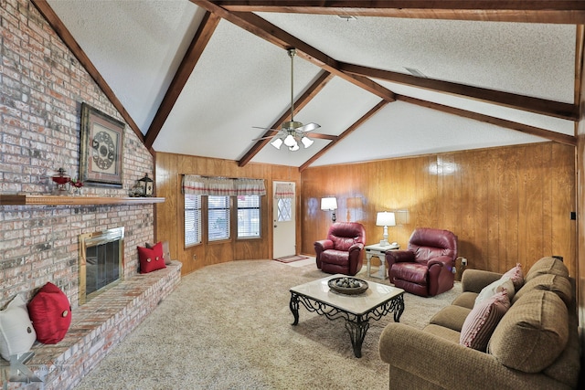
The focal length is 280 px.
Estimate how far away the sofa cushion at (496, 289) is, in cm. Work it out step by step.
Endpoints: (475, 298), (514, 293)
True size ≈ 31.6 cm
Size in pixels = √((514 − 475)² + (298 − 293)²) = 39 px
Depth = focal length × true size / size in pixels = 280 × 31.6 / 39 = 226.9 cm
